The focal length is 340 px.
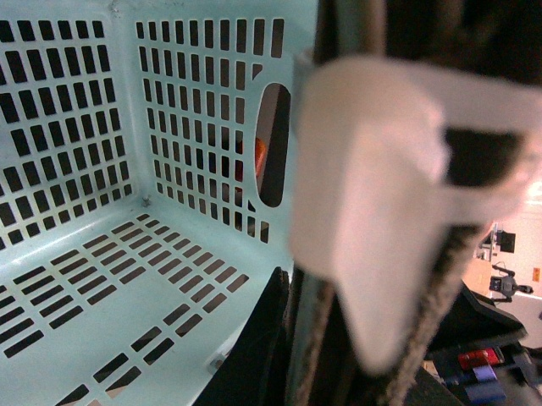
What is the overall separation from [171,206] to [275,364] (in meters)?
0.32

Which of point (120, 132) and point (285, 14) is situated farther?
point (120, 132)

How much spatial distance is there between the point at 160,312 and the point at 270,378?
0.23 m

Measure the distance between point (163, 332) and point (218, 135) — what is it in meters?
0.17

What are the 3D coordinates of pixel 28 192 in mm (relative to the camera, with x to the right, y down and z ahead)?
(-207, -13, 286)

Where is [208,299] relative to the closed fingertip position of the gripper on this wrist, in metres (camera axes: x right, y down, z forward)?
(-0.063, 0.060, 0.185)

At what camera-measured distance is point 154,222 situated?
354 mm

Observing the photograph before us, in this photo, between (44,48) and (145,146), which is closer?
(44,48)

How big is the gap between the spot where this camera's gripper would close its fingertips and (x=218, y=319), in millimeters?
192

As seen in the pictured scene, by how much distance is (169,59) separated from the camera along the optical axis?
0.28 m

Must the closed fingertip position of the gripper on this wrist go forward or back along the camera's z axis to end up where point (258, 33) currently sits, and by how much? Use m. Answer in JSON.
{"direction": "forward", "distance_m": 0.126}

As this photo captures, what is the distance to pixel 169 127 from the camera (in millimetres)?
318

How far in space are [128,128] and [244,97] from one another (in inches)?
5.55

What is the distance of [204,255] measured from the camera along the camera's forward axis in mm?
324

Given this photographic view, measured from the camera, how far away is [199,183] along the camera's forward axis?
326 mm

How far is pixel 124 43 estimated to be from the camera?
29.2cm

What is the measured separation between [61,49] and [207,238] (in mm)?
200

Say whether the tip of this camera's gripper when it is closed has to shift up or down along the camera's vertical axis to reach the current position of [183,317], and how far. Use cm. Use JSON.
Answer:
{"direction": "down", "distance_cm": 7.0}

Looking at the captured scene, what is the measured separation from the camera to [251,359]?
69 mm

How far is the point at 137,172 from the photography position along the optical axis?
35.8 centimetres

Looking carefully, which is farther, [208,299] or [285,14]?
[208,299]

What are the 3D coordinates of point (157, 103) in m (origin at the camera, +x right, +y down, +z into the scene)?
(-0.106, -0.097, 0.314)

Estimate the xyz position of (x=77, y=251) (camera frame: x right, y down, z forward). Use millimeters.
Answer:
(-181, 42, 314)

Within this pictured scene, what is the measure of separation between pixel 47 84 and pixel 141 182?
0.13 m

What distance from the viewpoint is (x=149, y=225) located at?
1.149 feet
